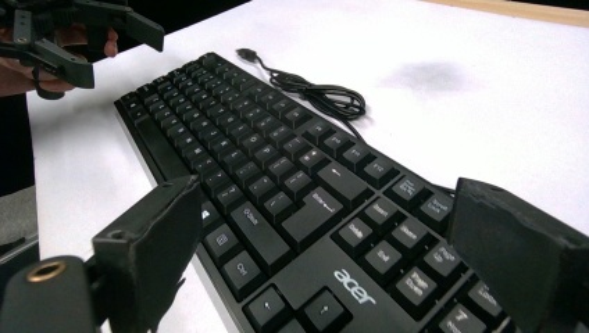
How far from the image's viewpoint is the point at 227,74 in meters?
0.311

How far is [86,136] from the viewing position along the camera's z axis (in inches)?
12.42

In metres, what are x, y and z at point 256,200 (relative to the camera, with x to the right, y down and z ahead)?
(-0.024, 0.021, 0.189)

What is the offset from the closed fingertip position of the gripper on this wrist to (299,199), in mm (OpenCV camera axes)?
(-6, 13, 72)

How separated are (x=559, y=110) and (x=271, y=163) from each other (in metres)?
0.217

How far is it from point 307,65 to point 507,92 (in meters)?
0.192

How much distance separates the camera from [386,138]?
23.2cm

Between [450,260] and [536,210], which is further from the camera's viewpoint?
[450,260]

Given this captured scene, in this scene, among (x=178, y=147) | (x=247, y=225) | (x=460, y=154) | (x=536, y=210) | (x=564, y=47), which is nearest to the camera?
(x=536, y=210)

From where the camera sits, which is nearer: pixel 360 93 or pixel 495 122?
pixel 495 122

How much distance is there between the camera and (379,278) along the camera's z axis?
141mm

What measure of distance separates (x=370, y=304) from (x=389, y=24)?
0.353 m

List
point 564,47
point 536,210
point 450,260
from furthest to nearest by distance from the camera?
point 564,47 → point 450,260 → point 536,210

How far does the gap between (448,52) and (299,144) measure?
20.9 centimetres

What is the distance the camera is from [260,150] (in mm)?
218

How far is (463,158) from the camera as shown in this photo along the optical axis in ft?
0.668

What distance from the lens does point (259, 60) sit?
0.350m

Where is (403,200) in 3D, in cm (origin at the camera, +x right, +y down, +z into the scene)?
(6.0, 1.9, 16.5)

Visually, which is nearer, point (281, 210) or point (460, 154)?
point (281, 210)

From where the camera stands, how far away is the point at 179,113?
0.919ft

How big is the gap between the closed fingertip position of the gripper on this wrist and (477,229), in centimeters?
5.2

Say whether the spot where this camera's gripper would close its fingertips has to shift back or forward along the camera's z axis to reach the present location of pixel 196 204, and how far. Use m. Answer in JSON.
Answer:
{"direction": "back", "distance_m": 0.025}

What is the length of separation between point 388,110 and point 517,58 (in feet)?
0.458

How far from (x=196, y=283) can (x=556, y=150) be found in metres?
0.242

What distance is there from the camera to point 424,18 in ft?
1.222

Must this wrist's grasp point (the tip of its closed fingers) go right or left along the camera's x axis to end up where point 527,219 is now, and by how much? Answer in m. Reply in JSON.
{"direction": "right", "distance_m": 0.043}

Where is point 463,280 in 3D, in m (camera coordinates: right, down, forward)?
(0.074, 0.050, 0.132)
